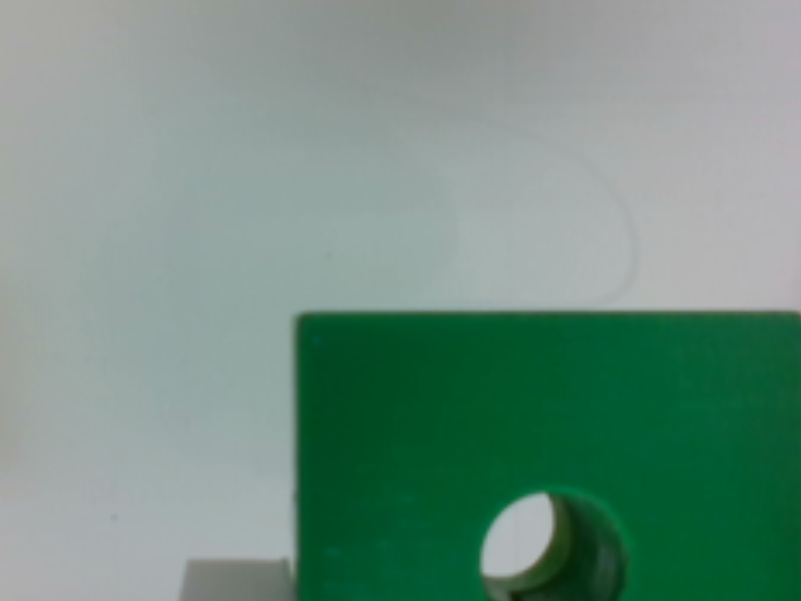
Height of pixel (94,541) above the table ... 0.0 centimetres
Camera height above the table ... 26.2 centimetres
